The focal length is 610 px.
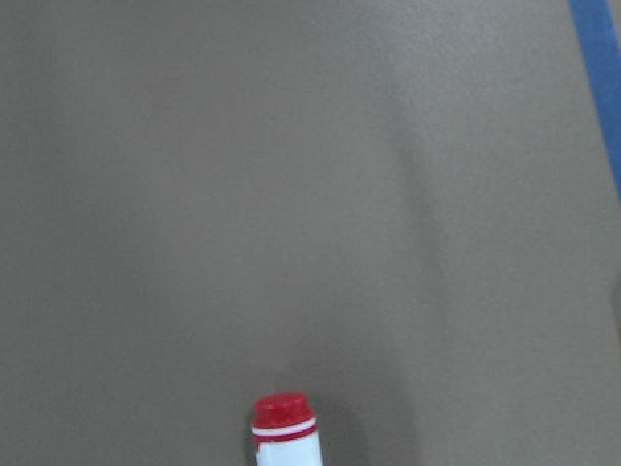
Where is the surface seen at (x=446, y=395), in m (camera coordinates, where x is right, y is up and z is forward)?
(0.034, -0.041, 0.157)

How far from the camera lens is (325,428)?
6.15 inches

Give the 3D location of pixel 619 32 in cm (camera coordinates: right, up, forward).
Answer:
(8.0, 5.2, 16.4)

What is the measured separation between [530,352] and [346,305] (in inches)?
1.88

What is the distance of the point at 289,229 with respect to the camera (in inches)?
6.24

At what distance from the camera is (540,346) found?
0.159 m

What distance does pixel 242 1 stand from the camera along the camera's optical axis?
161mm

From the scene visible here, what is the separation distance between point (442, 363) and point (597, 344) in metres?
0.039

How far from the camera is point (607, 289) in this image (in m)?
0.160

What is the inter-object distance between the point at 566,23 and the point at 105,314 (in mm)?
141

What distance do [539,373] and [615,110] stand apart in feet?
0.231

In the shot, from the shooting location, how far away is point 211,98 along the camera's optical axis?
0.160 meters

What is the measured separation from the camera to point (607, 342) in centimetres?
15.9

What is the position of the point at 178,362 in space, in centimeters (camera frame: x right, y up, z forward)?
(-3.4, -3.3, 15.6)

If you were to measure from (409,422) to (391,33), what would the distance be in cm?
10.0

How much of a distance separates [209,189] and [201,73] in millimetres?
31

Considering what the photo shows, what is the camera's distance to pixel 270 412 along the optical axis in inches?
5.74

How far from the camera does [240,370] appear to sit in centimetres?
15.6
